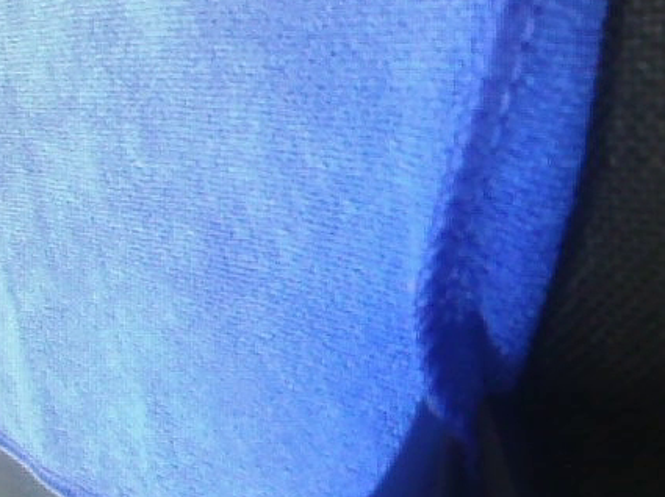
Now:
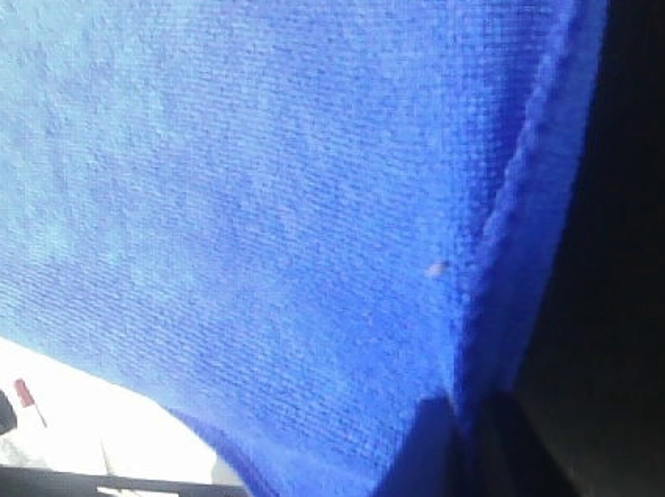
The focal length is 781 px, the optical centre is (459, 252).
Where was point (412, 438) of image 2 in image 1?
on the gripper
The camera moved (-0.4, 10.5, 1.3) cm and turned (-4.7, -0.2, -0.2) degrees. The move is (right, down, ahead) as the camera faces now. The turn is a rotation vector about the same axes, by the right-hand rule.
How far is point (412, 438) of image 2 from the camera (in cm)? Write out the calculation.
In image 1: it moves with the camera, so can't triangulate
Depth by eye ≈ 10.1 cm
